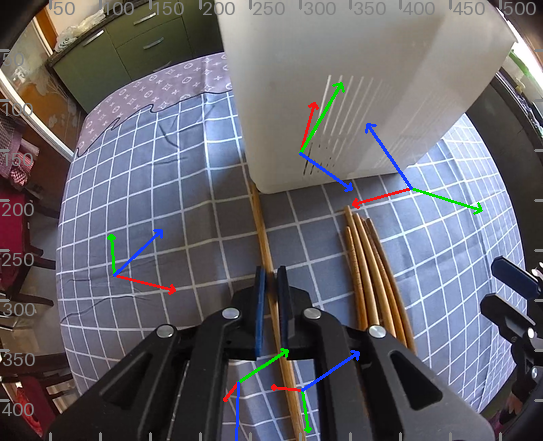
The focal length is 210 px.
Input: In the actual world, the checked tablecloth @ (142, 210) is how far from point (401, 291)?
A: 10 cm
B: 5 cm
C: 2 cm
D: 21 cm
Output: D
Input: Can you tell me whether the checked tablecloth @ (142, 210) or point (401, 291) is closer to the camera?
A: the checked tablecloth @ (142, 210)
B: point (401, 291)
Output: B
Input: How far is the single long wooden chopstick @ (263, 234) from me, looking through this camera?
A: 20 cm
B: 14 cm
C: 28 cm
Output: B
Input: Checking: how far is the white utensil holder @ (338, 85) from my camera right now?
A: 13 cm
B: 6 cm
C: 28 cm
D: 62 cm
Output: B
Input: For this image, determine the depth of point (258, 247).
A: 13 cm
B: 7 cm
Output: A
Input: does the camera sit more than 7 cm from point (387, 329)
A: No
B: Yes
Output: B
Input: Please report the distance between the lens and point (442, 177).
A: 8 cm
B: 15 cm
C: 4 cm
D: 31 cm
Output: B
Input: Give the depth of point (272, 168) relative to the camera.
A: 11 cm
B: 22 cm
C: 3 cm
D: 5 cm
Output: A
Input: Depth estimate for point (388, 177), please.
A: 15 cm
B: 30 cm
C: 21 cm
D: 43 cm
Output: A
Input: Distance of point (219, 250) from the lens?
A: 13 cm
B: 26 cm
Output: A
